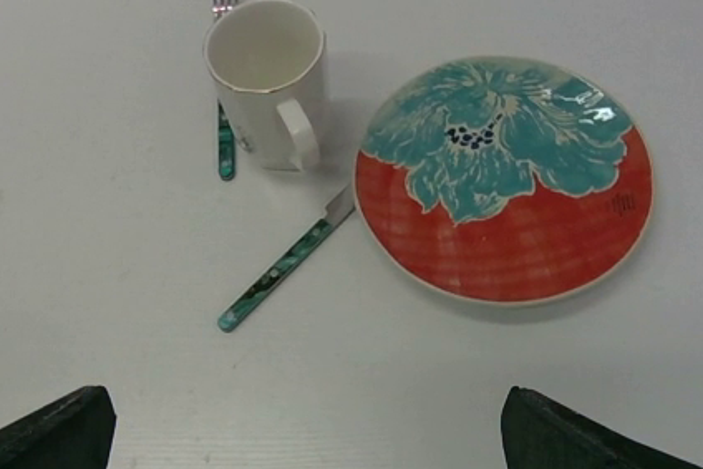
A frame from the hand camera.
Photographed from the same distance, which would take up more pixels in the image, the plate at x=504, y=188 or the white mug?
the plate
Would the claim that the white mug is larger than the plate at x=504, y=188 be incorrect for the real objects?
yes
